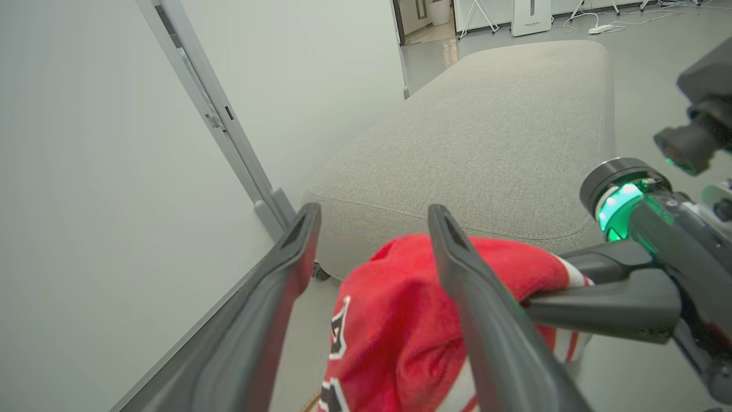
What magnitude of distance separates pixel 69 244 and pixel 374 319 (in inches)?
26.48

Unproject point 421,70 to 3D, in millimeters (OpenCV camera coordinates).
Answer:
(575, -1327, 2927)

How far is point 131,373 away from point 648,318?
2.835ft

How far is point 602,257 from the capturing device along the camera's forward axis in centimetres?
12.0

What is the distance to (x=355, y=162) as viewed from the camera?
22.77 inches

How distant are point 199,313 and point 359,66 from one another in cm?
100.0

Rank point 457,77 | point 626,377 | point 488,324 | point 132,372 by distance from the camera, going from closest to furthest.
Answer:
point 488,324
point 626,377
point 132,372
point 457,77

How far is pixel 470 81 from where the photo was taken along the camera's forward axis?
30.69 inches

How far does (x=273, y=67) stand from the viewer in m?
0.802

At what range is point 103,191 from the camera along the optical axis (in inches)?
20.65

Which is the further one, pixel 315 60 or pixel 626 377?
pixel 315 60

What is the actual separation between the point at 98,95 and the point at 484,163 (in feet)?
2.329

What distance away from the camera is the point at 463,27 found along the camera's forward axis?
3521mm

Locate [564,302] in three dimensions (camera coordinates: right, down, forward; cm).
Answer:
(7.3, 3.9, 10.1)

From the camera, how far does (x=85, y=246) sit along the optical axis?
1.668 feet

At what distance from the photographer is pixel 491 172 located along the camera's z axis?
429 millimetres

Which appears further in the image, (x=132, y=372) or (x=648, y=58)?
(x=648, y=58)

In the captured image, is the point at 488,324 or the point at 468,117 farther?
the point at 468,117

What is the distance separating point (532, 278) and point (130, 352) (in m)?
0.811

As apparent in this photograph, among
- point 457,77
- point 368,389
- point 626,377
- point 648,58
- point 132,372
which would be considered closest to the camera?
point 368,389

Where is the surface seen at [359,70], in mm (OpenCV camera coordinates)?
(-27, -507, 1120)

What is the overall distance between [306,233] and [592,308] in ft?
0.346

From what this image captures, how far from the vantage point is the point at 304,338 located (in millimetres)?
677
